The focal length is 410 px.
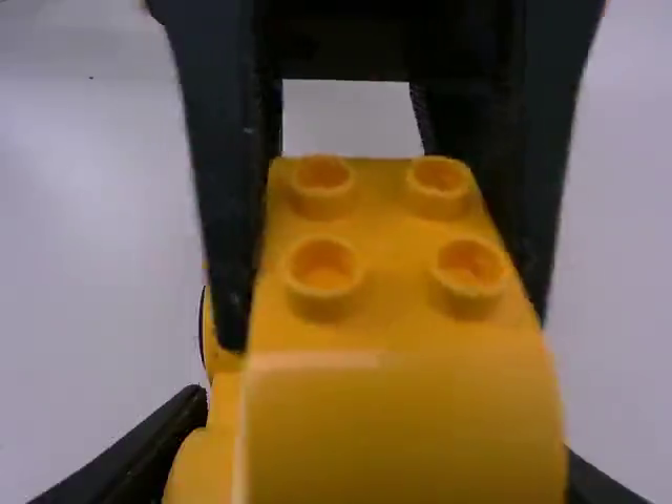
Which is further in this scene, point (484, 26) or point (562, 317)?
point (562, 317)

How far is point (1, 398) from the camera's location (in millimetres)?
108

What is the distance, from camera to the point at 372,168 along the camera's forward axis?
63mm

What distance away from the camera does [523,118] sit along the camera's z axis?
5.3cm

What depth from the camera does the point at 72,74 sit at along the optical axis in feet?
0.840

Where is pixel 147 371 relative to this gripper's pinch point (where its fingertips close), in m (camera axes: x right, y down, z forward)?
(-0.054, -0.002, 0.021)

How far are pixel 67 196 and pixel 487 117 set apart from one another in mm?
172

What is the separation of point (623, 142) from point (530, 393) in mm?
239

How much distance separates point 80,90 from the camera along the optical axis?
24.0 cm

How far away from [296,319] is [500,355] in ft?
0.072

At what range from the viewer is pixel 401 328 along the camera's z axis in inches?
1.73

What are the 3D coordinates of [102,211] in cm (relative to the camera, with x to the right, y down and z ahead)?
(-9.4, -1.8, 16.4)

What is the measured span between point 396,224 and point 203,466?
51 millimetres

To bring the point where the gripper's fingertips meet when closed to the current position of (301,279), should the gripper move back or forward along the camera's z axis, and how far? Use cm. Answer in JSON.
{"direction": "back", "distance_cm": 4.6}

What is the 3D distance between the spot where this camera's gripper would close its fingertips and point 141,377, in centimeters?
5.9

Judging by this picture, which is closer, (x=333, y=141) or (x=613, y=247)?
(x=613, y=247)

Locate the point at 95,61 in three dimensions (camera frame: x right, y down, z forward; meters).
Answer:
(-0.161, -0.130, 0.271)

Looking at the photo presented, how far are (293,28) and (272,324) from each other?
0.269ft

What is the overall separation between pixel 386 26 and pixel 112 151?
153 mm

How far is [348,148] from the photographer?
0.671 ft

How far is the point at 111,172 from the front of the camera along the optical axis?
18.3cm

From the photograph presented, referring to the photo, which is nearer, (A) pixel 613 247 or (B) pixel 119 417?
(B) pixel 119 417

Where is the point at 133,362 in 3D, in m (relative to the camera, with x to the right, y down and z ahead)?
(-0.058, 0.030, 0.118)

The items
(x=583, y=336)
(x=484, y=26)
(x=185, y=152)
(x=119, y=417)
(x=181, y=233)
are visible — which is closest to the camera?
(x=484, y=26)

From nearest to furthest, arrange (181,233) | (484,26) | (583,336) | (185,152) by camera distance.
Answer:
(484,26) → (583,336) → (181,233) → (185,152)

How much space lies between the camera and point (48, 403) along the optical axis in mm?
108

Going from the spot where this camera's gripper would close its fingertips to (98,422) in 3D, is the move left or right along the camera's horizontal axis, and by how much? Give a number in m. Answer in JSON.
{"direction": "left", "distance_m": 0.062}
